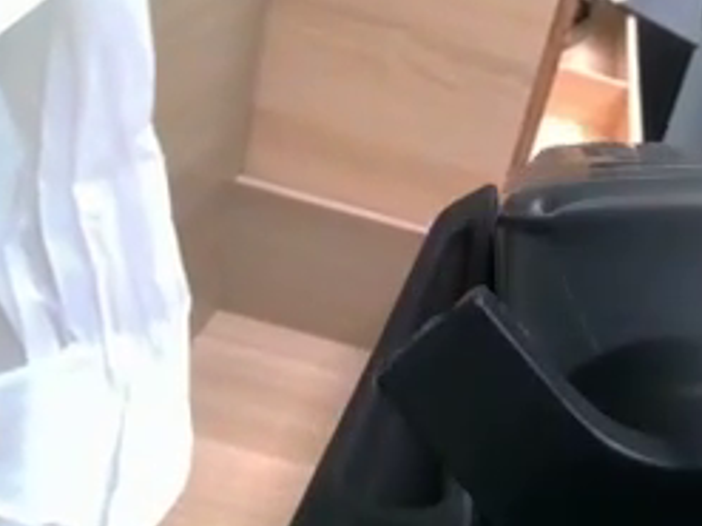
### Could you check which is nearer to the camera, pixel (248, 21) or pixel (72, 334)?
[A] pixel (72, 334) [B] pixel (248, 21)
A

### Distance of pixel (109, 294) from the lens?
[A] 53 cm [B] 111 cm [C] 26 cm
A

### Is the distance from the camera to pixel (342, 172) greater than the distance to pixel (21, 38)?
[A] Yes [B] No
A

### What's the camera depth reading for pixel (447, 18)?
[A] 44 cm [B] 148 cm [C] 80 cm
C

